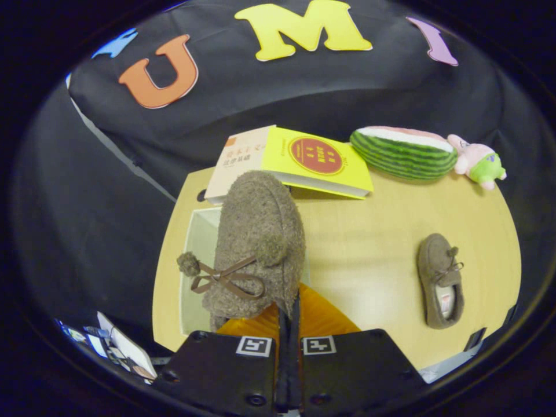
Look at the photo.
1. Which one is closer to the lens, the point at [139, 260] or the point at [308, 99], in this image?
the point at [308, 99]
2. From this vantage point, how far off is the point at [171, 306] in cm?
40.3 centimeters
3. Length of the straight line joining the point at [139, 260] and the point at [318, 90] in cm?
109.9 centimeters
